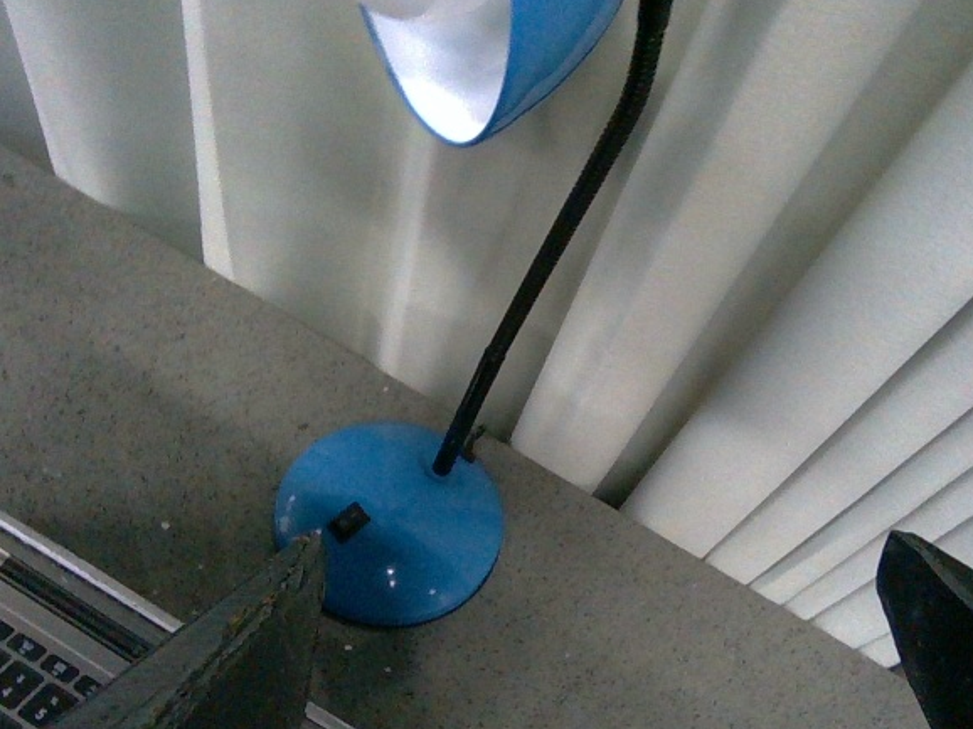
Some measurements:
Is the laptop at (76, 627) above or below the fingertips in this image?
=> below
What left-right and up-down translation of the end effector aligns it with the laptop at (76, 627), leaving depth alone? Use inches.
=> left 9.2, down 7.4
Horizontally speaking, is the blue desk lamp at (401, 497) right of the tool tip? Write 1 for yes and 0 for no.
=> 0
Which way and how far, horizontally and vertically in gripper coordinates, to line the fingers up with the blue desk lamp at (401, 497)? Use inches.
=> left 3.6, down 7.1
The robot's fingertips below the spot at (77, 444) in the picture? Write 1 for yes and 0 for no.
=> 1
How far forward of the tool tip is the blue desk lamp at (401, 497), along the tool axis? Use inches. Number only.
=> 9.7
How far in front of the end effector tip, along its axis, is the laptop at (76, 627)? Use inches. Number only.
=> 5.9
